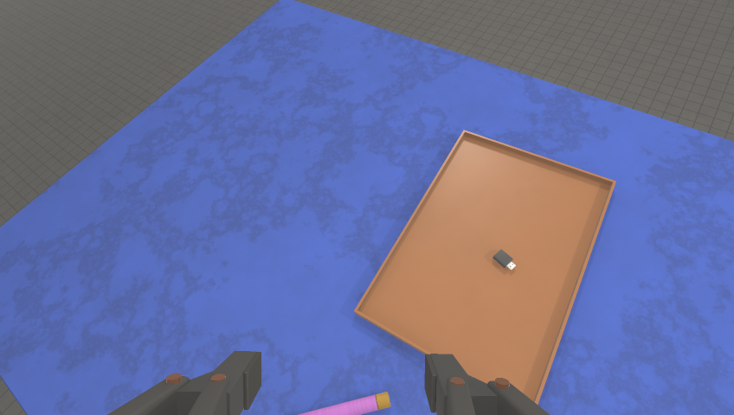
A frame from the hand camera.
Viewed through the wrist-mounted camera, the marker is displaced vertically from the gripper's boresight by 14.6 cm down.
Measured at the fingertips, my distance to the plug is 32.9 cm.
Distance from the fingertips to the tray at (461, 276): 31.1 cm.
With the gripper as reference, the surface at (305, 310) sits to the left.
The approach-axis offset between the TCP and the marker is 21.1 cm.
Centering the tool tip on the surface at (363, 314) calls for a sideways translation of 0.4 cm right.
